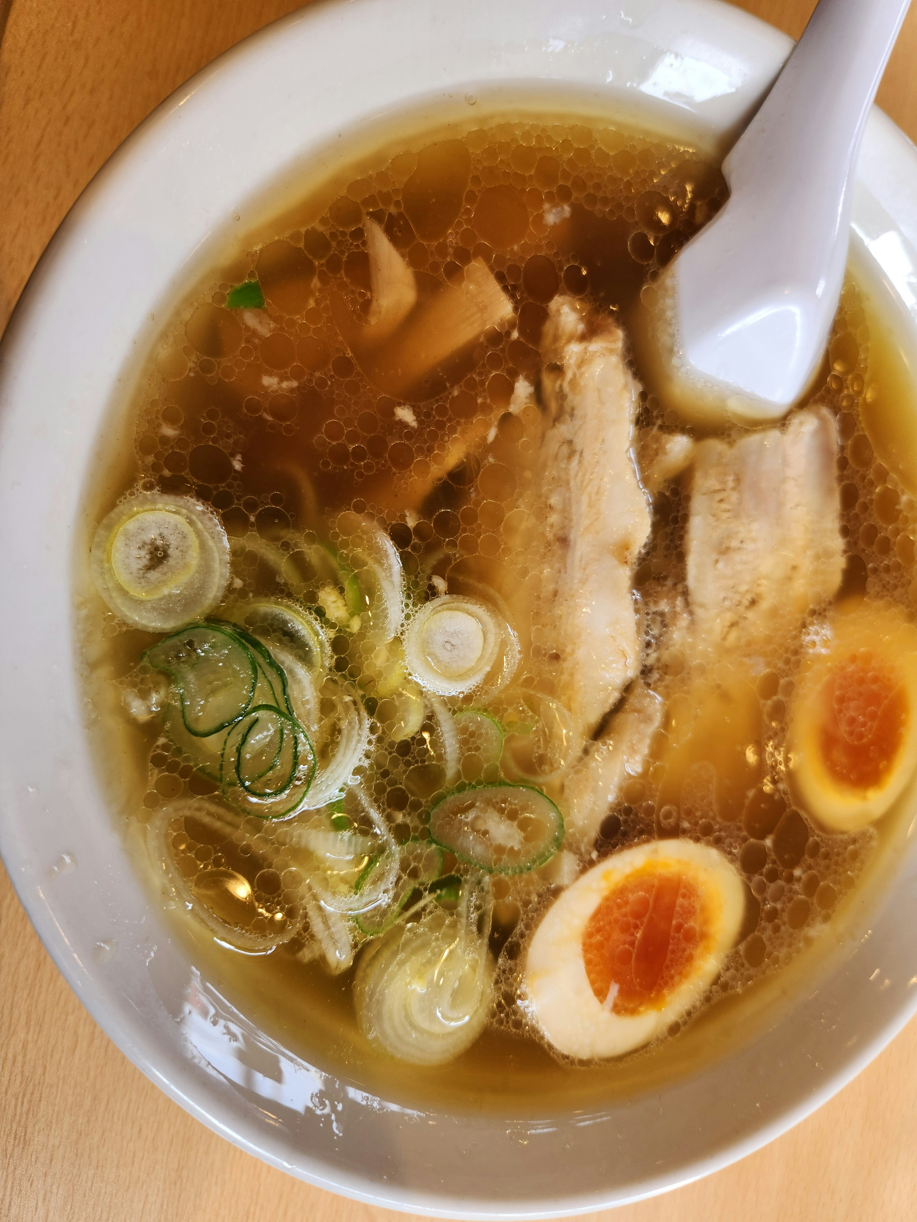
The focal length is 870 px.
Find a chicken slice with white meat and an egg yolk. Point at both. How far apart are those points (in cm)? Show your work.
Chicken slice with white meat: pixel (591, 510), depth ≈ 18.3 cm
Egg yolk: pixel (646, 939), depth ≈ 17.3 cm
Difference in the image plane ≈ 8.7 cm
Depth difference = 18.3 - 17.3 = 1.0 cm
Total distance = sqrt(difference in the image plane^2 + depth difference^2) = sqrt(8.7^2 + 1.0^2) = 8.8 cm
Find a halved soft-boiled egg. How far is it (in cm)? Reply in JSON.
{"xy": [632, 947], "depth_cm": 17.3}
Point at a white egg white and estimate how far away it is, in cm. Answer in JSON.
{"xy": [566, 964], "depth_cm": 17.1}
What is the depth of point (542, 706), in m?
0.183
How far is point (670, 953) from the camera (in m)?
0.176
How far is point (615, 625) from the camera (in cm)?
18.2
